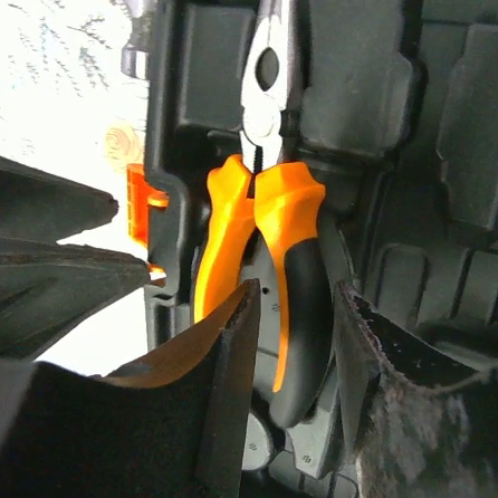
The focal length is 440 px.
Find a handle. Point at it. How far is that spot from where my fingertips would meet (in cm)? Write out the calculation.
Where the fingertips would meet: pixel (295, 289), depth ≈ 14.9 cm
Handle: pixel (289, 197), depth ≈ 12.9 cm
Forward = object depth − fingertip depth = 12.9 − 14.9 = -2.0 cm
Right of the fingertips ≈ -0.2 cm
Down from the fingertips ≈ -3.0 cm
Straight-line distance = √(forward² + right² + down²) = √((-2.0)² + (-0.2)² + (-3.0)²) = 3.6 cm
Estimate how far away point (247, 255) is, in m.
0.16
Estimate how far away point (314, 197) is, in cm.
13.3
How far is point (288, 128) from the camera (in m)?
0.13
